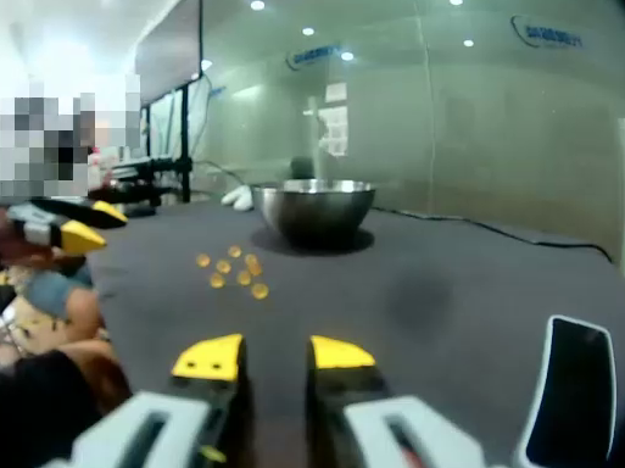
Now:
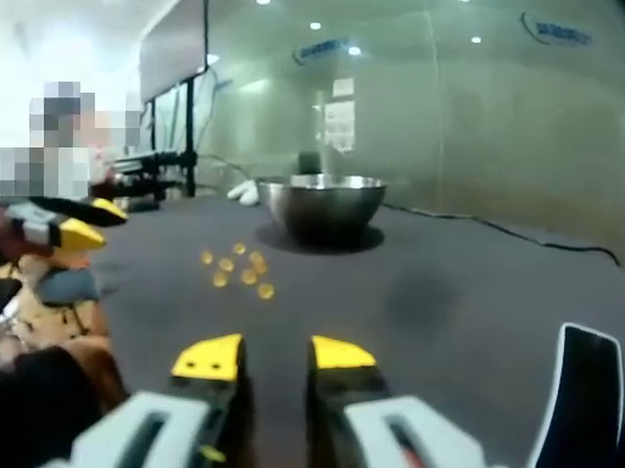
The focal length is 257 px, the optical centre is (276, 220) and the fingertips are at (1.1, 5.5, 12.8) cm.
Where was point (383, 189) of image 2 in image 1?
[372, 193]
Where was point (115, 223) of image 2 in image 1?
[115, 226]
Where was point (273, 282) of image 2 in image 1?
[266, 282]
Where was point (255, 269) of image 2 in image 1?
[249, 271]
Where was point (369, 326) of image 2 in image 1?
[366, 326]
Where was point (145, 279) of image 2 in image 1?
[144, 282]
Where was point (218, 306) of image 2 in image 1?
[216, 307]
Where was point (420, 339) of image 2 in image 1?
[416, 339]
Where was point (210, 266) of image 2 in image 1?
[206, 268]
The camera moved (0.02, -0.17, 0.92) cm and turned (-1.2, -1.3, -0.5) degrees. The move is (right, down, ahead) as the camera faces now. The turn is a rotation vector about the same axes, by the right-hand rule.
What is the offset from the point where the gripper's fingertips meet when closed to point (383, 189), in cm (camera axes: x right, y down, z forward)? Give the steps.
In image 1: (372, 193)
Lens distortion: small
With the camera's turn undone = (372, 193) rotated by (1.2, 1.3, 0.5) degrees = (379, 188)
Disparity in x = 379 - 383 = -4 px, too small to triangulate
Depth ≈ 32.7 cm
Right of the camera ≈ 14.6 cm
Down from the camera ≈ -4.3 cm
From the fingertips = (right, down, depth) - fingertips = (14.6, -4.3, 32.7) - (1.1, 5.5, 12.8) = (13.5, -9.8, 19.9) cm
Would closing now pinch that exact spot? no
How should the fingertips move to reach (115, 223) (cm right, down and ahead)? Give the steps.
In image 1: (115, 226)
Lens distortion: too large to triangulate
Depth ≈ 25.9 cm
Right of the camera ≈ -18.9 cm
Down from the camera ≈ 0.3 cm
From the fingertips = (right, down, depth) - fingertips = (-18.9, 0.3, 25.9) - (1.1, 5.5, 12.8) = (-20.0, -5.2, 13.1) cm
Would closing now pinch that exact spot? no
